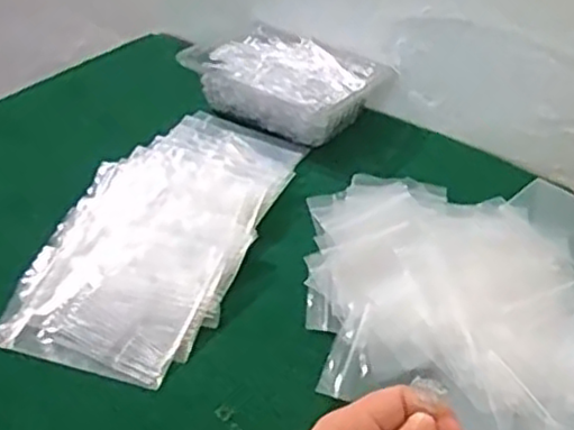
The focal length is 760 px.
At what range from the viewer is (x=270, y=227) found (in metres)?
0.61

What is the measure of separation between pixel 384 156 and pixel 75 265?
0.969ft

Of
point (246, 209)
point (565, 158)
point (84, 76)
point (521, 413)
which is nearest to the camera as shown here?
point (521, 413)

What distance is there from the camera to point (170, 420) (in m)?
0.46

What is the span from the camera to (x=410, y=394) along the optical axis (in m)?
0.35

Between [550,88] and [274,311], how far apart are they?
0.32m

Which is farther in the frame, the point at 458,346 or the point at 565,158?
the point at 565,158

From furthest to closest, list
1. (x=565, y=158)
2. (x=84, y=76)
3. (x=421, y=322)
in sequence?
(x=84, y=76), (x=565, y=158), (x=421, y=322)

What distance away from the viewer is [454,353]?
0.50 metres

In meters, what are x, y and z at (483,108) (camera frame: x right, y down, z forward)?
(0.183, -0.099, 0.702)

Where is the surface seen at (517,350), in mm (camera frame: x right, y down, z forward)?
(154, 91, 499)

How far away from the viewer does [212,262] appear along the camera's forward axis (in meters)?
0.54

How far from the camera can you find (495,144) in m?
0.71

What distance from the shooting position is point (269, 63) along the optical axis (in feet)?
2.35

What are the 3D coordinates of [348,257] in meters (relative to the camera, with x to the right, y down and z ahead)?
(0.045, 0.031, 0.551)

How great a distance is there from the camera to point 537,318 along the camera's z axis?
0.52m

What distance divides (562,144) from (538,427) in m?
0.30

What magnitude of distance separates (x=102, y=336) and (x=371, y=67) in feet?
1.23

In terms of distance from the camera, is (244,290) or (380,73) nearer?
(244,290)

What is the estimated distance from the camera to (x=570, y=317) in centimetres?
52.1

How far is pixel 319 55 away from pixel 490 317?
1.101 feet

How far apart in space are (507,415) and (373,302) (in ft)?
0.38

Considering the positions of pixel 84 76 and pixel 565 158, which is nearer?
pixel 565 158
